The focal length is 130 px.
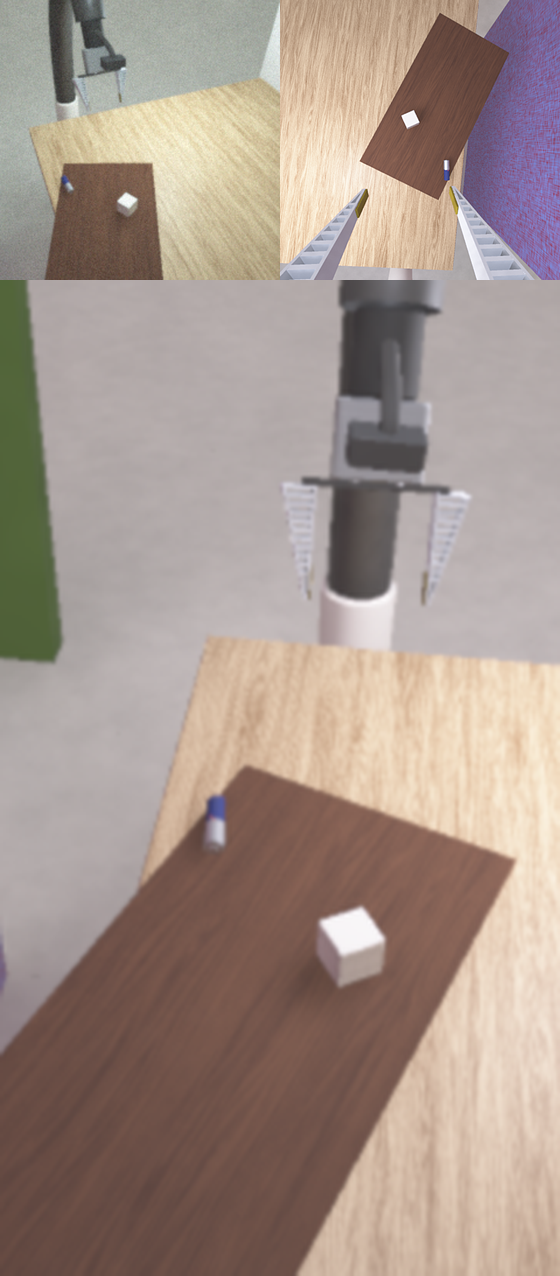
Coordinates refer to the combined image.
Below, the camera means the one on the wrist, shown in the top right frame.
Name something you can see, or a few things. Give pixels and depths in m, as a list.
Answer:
- block (410,119): 0.384 m
- battery (446,170): 0.410 m

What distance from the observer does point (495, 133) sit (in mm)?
758

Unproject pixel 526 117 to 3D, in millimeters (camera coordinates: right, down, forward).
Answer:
(477, -102, 565)

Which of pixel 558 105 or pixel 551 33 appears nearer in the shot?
pixel 558 105

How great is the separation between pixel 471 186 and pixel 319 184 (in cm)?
93.9

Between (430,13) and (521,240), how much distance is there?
94.7 centimetres

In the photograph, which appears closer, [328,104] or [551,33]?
[328,104]

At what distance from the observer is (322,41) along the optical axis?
41.3 centimetres

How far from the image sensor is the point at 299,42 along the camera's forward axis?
408 millimetres

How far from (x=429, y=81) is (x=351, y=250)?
0.606 metres

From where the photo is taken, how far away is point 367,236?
402 mm

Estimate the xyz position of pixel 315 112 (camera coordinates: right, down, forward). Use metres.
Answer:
(-0.336, -0.089, 0.404)

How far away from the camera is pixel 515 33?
689 millimetres

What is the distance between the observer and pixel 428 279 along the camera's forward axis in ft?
3.437

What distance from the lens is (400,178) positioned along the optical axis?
416 millimetres

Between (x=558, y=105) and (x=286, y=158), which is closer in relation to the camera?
(x=286, y=158)

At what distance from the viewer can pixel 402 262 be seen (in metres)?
0.407

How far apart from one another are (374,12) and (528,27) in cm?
71.5
